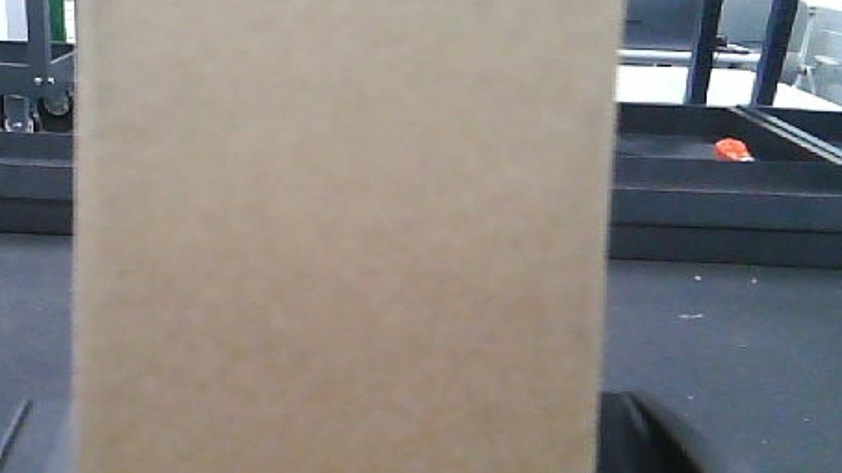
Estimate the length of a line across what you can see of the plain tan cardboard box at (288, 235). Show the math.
Actual size ≈ 4.9 cm
Opposite edges: (78, 235), (603, 235)
Size in the image = 603 − 78 = 525 px
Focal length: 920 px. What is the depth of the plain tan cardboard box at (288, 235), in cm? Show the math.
Depth = focal length × actual size ÷ size in the image = 920 × 4.9 ÷ 525 = 8.6 cm
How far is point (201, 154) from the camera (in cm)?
8.5
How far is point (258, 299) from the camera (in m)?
0.087
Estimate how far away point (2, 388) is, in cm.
68.3
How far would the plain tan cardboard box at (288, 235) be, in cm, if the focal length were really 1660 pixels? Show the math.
Depth = focal length × actual size ÷ size in the image = 1660 × 4.9 ÷ 525 = 15.5 cm
